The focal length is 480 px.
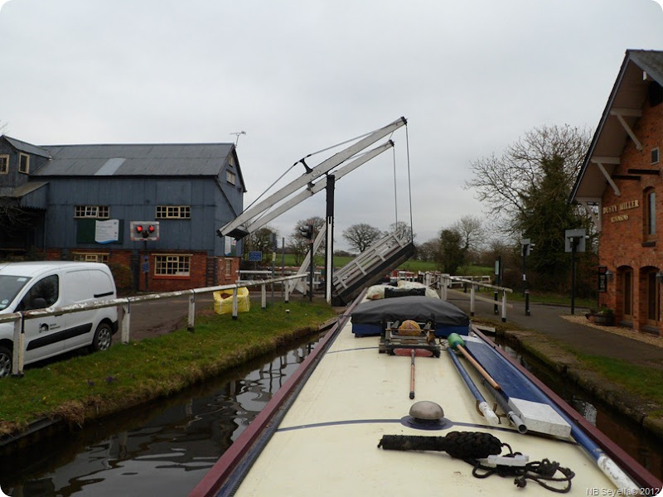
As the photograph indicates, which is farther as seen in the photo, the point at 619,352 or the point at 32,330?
the point at 619,352

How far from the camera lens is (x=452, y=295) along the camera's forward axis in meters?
24.2

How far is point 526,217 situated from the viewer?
95.1 feet

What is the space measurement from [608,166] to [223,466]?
1574 cm

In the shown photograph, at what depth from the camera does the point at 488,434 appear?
2570 millimetres

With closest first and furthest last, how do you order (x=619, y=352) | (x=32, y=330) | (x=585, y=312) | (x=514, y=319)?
1. (x=32, y=330)
2. (x=619, y=352)
3. (x=514, y=319)
4. (x=585, y=312)

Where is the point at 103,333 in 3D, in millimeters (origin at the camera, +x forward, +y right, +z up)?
(8172, -3879, -1443)

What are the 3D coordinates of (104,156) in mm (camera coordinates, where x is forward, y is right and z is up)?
(26453, -12465, 5082)

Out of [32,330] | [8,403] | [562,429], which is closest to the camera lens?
[562,429]

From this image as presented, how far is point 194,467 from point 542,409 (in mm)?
3136

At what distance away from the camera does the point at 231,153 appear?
88.3 ft

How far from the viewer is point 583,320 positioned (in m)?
15.3

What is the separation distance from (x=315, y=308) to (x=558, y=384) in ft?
28.6

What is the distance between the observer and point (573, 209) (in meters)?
27.8

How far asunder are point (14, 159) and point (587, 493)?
94.1 feet

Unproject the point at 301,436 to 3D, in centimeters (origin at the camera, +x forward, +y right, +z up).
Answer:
(316, -20, -123)

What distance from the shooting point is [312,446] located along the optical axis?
2.96m

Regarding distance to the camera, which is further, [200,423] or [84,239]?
[84,239]

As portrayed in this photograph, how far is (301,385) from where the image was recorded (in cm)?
438

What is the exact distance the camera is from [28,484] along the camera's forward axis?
13.4ft

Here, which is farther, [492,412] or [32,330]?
[32,330]

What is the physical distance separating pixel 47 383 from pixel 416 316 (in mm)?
4463

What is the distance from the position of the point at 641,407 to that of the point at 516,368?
2206 mm
